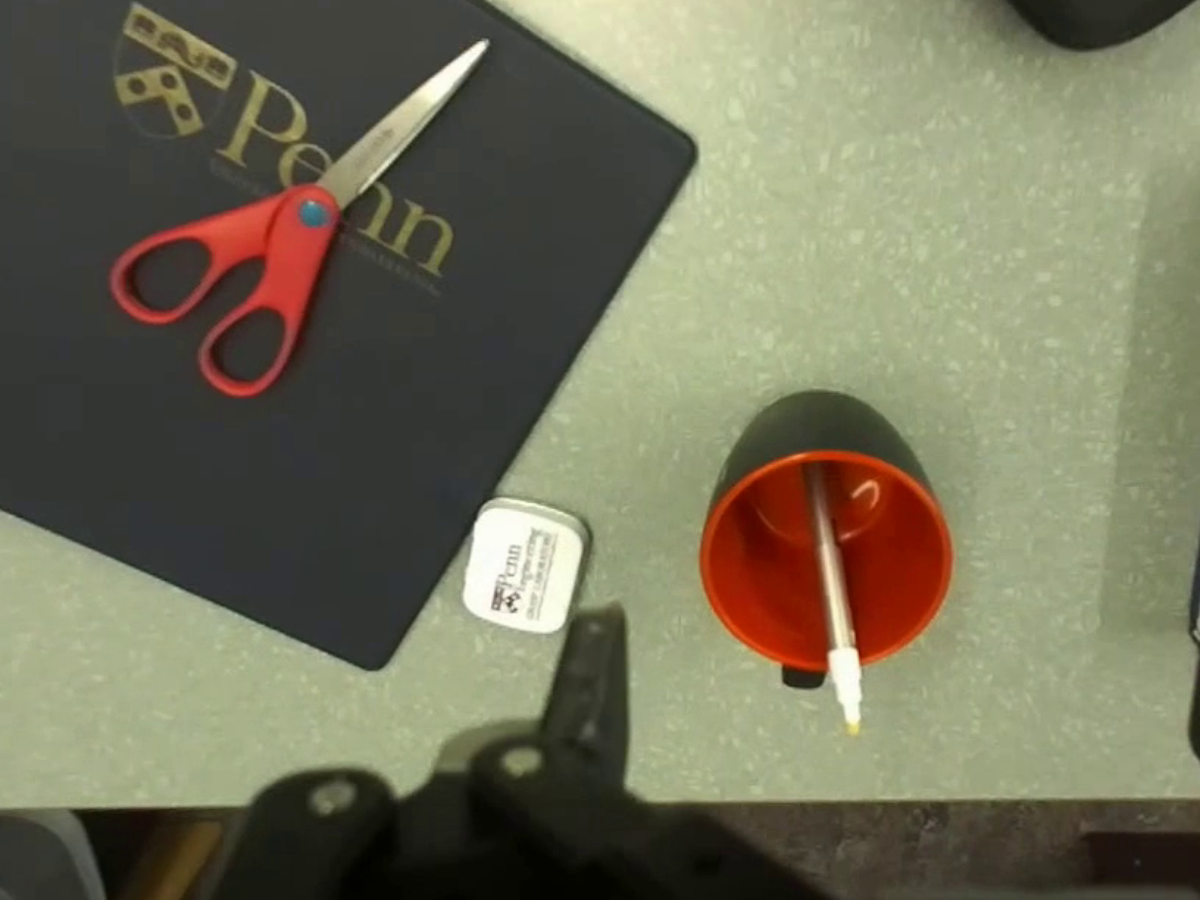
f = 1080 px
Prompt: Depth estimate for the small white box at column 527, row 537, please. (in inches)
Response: Approx. 18.6 in

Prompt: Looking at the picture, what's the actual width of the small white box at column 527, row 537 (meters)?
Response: Approx. 0.050 m

